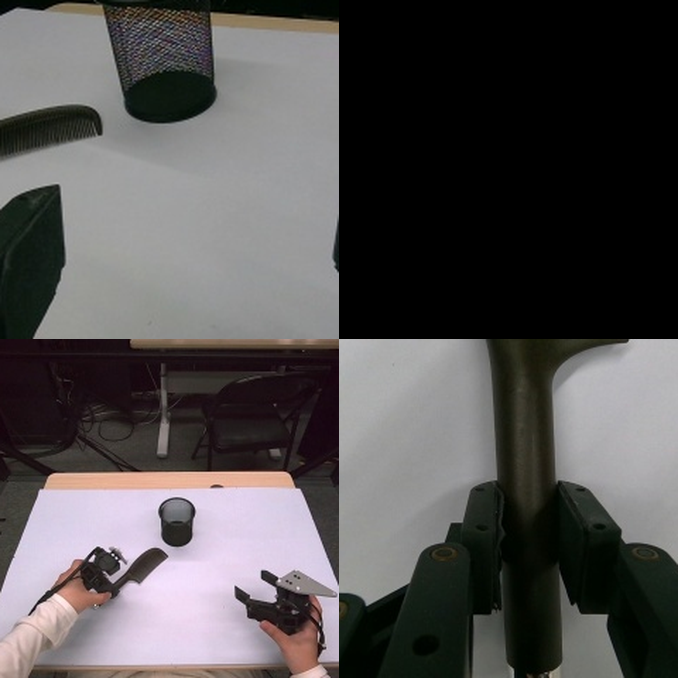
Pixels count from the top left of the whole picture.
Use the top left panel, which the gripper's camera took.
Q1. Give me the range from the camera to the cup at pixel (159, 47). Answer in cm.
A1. 27.6 cm, roughly.

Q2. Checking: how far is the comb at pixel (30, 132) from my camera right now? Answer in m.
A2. Approximately 0.318 m.

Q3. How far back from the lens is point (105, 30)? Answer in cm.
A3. Point (105, 30) sits about 50.5 cm away.

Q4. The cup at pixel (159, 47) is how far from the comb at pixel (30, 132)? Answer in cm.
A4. Around 13.0 cm.

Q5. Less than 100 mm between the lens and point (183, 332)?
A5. no

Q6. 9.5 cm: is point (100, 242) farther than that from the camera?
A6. yes

